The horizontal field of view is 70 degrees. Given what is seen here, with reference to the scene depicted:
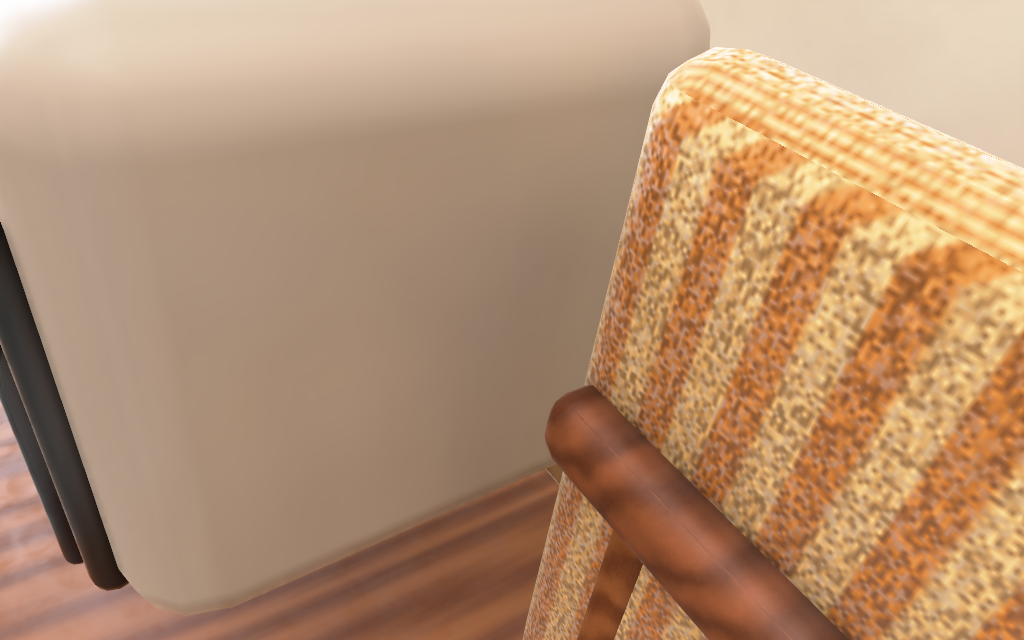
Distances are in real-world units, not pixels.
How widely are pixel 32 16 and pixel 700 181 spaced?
0.27 metres

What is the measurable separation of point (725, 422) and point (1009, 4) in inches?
32.77

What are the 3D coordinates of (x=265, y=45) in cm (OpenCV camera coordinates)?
(-10.4, -11.6, 31.2)

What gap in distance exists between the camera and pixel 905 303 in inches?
10.00

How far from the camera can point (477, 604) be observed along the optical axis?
76.0 centimetres

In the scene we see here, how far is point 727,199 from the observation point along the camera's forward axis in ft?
1.01

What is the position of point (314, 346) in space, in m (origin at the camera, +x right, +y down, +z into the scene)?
(-0.107, 0.014, 0.399)

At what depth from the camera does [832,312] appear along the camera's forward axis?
0.28m

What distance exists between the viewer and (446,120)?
1.195 feet

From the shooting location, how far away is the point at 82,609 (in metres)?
0.71

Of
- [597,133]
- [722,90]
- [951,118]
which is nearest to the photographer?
[722,90]

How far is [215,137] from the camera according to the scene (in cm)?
30.7

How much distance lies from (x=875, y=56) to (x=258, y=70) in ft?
3.17

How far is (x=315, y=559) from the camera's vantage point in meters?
0.51

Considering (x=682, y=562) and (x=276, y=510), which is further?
(x=276, y=510)

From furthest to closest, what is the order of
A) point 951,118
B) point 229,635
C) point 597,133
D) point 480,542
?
point 951,118, point 480,542, point 229,635, point 597,133

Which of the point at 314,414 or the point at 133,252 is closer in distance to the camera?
the point at 133,252

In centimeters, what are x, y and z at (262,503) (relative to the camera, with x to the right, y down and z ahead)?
(-15.1, 11.1, 44.6)

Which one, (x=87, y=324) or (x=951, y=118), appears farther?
(x=951, y=118)

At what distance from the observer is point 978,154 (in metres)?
0.25

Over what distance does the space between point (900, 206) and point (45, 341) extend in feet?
1.24

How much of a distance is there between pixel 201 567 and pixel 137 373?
162 millimetres

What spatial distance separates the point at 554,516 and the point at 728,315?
0.24m
